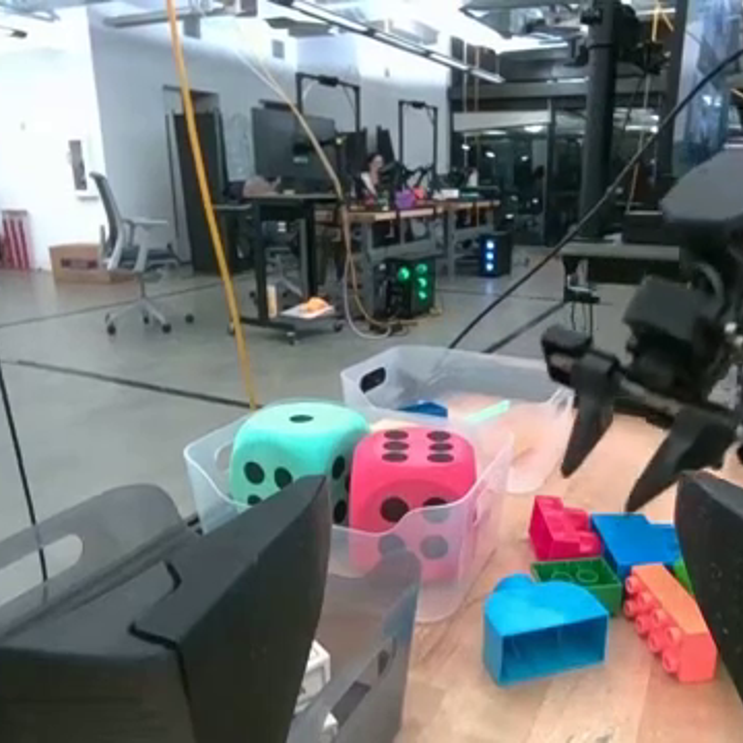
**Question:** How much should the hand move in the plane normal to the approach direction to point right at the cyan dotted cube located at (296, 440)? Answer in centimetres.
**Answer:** left by 10.4 centimeters and down by 13.3 centimeters

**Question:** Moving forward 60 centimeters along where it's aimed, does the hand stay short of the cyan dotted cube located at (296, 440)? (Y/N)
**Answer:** N

